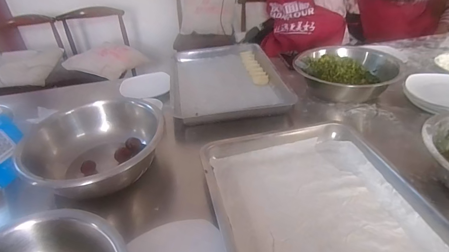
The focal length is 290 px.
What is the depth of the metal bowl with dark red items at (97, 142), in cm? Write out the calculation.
Edge pixels: (16, 170), (163, 128)
True size ≈ 34.5 cm
Size in pixels = √((163 - 16)² + (170 - 128)²) = 153 px
Depth = focal length · true size / size in pixels = 290 · 34.5 / 153 = 65.4 cm
